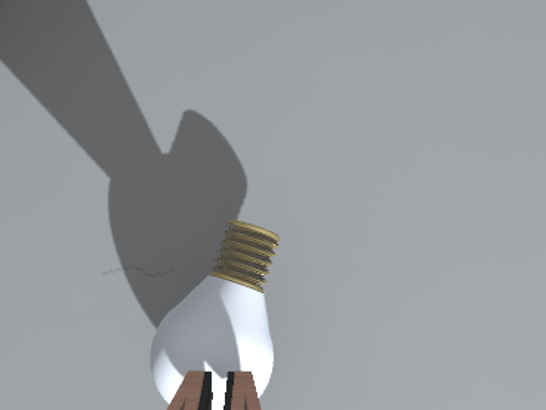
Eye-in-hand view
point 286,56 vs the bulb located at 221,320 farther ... point 286,56
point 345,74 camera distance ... 6.3 inches
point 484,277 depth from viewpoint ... 5.6 inches
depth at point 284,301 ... 5.9 inches
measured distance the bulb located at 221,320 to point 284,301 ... 1.0 inches
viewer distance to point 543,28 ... 6.1 inches
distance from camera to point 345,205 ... 6.0 inches
